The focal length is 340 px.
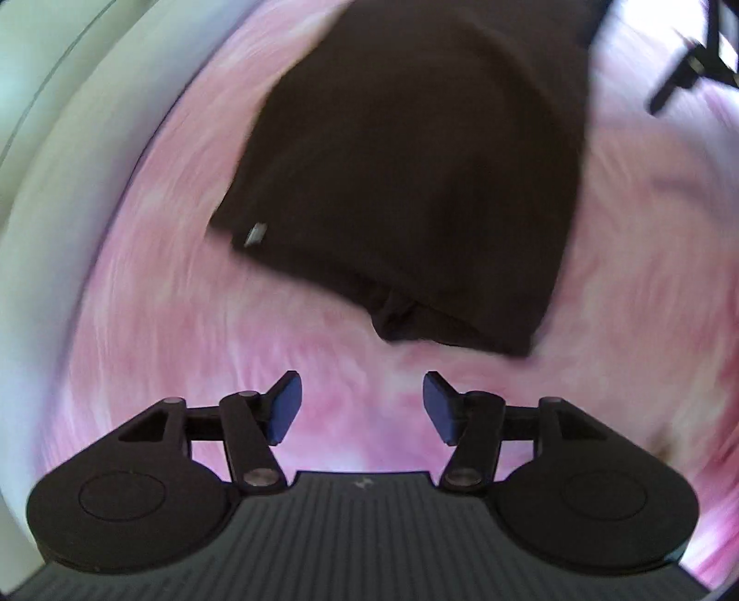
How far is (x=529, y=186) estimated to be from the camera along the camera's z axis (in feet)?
0.715

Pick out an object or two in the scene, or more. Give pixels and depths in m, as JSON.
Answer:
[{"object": "small grey tag", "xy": [255, 234], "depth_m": 0.288}, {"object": "dark brown garment", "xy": [416, 162], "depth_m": 0.247}, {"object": "pink flowered bedspread", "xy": [162, 324], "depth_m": 0.327}]

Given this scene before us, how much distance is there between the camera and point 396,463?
8.41 inches

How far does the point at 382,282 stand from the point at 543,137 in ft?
0.559

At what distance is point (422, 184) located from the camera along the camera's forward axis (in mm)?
240

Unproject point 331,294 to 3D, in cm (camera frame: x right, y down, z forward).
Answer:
(-2.9, -0.7, 25.8)

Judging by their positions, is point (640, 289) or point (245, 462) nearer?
point (245, 462)

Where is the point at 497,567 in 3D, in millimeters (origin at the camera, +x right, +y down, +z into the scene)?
(19, 40, 38)

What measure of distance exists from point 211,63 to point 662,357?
727mm

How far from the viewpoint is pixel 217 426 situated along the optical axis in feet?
0.293

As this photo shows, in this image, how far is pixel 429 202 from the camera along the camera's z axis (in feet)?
0.769

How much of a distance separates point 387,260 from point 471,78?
185 mm

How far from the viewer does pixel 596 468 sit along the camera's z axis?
5.6 cm

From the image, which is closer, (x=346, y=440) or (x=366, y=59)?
(x=346, y=440)

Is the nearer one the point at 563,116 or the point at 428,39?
the point at 563,116

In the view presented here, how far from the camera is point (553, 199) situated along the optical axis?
0.698 ft

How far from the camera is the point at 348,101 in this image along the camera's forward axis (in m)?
0.286

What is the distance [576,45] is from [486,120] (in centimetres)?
16.1
